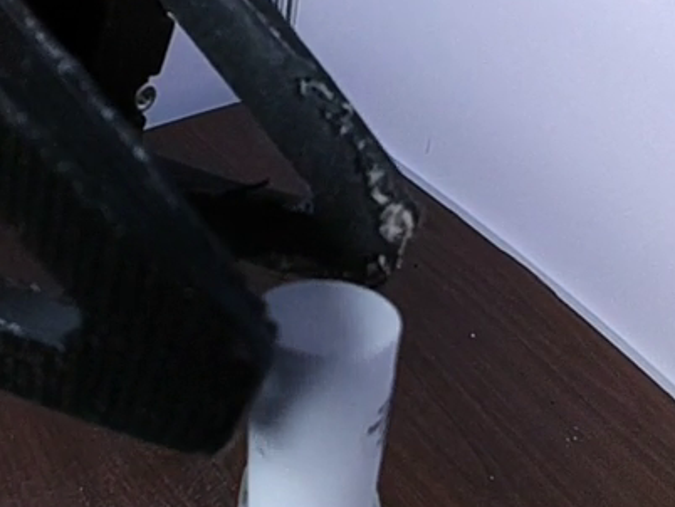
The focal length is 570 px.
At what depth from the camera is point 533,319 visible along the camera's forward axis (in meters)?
0.58

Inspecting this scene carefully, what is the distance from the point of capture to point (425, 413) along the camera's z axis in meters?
0.48

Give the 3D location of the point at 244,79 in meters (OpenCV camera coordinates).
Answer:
(-0.012, -0.024, 0.074)

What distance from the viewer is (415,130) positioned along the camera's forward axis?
74.7cm

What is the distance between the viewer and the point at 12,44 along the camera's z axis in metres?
0.04

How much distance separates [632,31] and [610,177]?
0.16 meters

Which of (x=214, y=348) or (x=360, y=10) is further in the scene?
(x=360, y=10)

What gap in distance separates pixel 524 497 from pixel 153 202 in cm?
47.2

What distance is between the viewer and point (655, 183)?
519mm

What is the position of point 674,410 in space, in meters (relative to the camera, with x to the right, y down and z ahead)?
(0.361, 0.161, 0.520)

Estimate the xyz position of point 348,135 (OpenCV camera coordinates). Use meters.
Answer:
(0.001, -0.015, 0.071)

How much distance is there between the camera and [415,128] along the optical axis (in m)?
0.74

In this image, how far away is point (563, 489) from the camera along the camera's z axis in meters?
0.44

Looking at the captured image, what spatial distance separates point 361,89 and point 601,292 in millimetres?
424

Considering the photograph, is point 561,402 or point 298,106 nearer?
point 298,106

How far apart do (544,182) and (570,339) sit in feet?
0.59

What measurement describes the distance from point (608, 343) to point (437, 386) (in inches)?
8.85

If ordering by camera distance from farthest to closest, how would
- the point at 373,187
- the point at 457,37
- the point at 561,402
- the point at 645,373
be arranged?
1. the point at 457,37
2. the point at 645,373
3. the point at 561,402
4. the point at 373,187

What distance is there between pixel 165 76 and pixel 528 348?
588mm

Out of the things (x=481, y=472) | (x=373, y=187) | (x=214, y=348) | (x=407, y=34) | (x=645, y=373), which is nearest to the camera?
(x=214, y=348)

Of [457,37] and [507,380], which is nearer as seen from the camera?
[507,380]

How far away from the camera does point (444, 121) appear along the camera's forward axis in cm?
70.6

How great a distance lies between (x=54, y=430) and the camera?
0.40 meters
